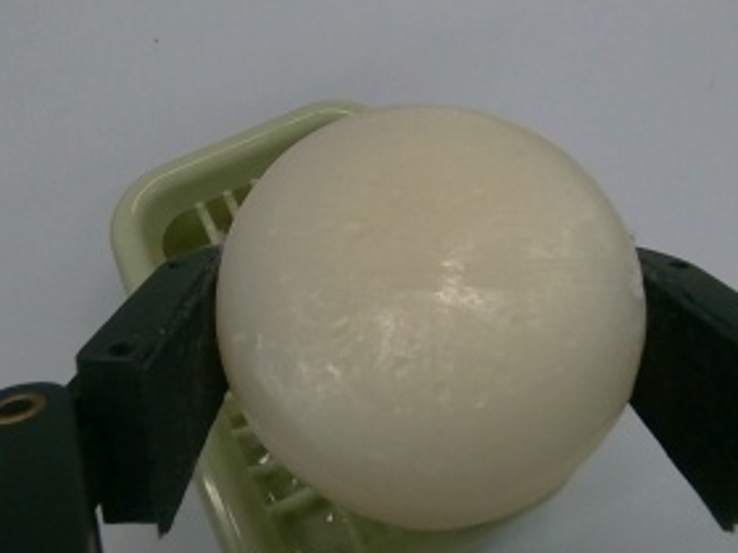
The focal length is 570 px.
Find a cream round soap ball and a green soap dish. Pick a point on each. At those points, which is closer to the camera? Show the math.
Cream round soap ball: pixel (430, 309), depth ≈ 7.1 cm
Green soap dish: pixel (278, 525), depth ≈ 12.8 cm
Compare the depths: 7.1 < 12.8
Closer: cream round soap ball
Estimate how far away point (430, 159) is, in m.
0.08
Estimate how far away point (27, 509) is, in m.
0.05
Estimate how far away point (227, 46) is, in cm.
22.1
